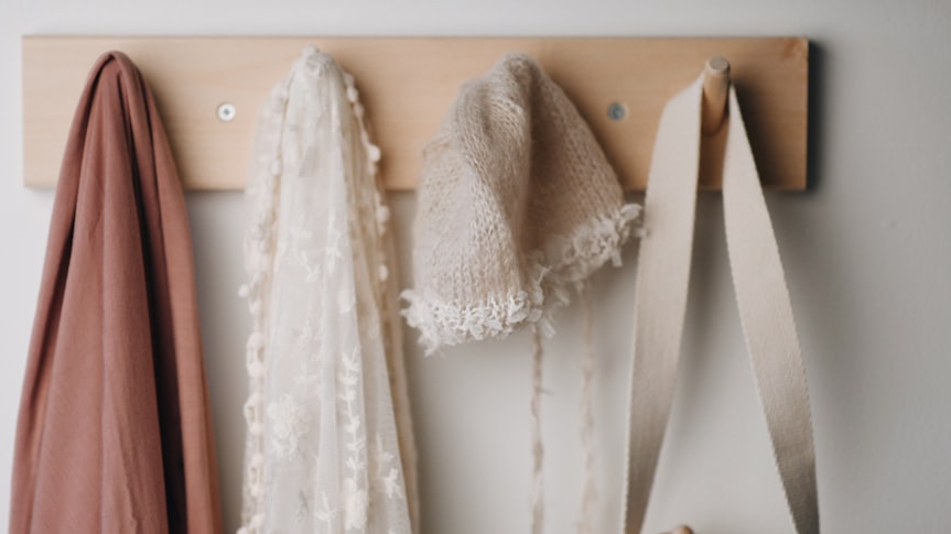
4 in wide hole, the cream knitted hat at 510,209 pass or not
no
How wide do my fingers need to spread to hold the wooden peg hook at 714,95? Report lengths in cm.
1.3
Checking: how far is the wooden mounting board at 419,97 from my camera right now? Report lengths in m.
0.719
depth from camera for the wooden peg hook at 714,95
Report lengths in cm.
68.6
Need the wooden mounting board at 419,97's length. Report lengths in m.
0.427
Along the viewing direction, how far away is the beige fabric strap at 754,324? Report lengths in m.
0.696
